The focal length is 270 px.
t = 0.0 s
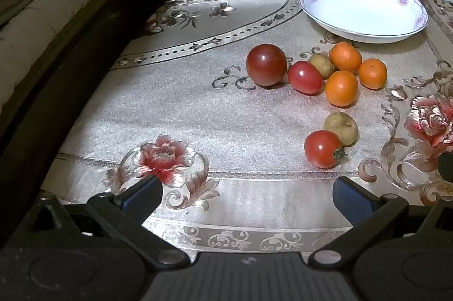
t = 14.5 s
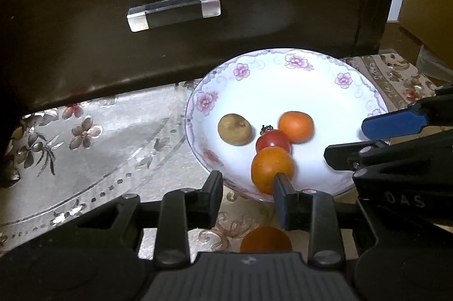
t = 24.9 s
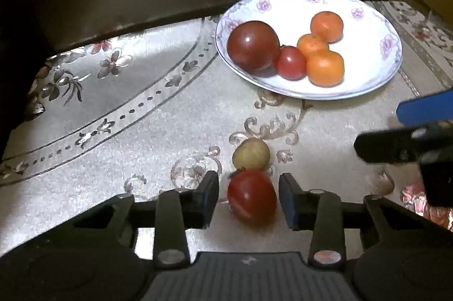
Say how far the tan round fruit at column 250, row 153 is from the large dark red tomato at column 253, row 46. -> 8.3 cm.
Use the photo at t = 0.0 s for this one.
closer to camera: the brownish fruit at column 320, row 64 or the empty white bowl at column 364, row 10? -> The brownish fruit.
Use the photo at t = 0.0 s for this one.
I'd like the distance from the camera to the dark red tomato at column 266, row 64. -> 24.4 cm.
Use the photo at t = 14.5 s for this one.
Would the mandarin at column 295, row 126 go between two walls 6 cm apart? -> Yep.
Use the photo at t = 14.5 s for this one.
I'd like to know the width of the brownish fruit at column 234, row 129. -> 3.2 cm.
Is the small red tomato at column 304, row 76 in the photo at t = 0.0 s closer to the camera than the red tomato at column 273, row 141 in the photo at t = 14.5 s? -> Nope.
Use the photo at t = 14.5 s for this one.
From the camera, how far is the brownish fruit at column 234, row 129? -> 21.9 cm.
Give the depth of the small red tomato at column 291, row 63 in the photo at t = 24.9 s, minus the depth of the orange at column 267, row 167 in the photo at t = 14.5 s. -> 4.2 cm.
